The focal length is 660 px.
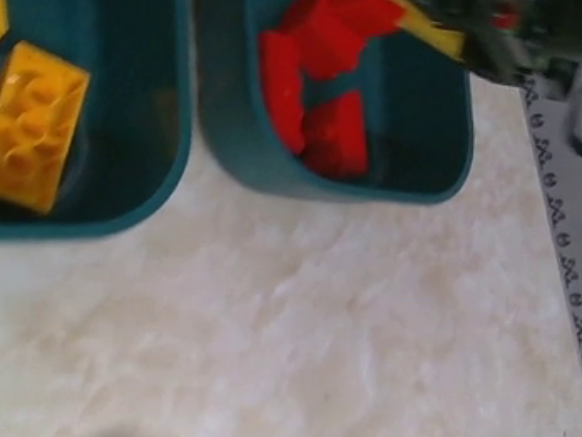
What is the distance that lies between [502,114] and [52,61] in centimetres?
38.1

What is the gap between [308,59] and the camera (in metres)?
0.387

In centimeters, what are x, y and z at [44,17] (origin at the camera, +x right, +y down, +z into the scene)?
(-11.3, -9.2, 30.2)

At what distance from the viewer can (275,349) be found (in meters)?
0.358

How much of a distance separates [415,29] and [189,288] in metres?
0.163

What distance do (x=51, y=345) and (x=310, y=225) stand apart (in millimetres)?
165

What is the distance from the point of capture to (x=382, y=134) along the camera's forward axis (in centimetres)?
43.4

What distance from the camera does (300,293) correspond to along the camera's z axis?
376 millimetres

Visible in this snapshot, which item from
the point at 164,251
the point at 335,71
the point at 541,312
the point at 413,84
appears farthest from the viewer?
the point at 541,312

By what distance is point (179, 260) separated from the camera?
33.0 centimetres

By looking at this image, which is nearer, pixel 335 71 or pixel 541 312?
pixel 335 71

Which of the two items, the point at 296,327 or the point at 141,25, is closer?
the point at 141,25

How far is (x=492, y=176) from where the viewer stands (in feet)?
1.704

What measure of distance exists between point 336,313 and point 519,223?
0.219 metres

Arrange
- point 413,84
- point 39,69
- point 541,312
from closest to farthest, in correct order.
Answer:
point 39,69, point 413,84, point 541,312

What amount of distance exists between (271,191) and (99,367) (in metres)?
0.127

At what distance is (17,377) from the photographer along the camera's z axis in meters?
0.271

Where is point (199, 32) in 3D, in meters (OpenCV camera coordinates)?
(-0.048, -0.097, 0.349)

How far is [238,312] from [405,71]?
194mm

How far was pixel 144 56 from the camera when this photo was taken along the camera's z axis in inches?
11.32

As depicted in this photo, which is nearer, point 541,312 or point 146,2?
point 146,2

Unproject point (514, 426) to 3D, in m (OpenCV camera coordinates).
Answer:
(0.167, 0.155, 0.485)

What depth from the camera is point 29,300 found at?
0.279 meters
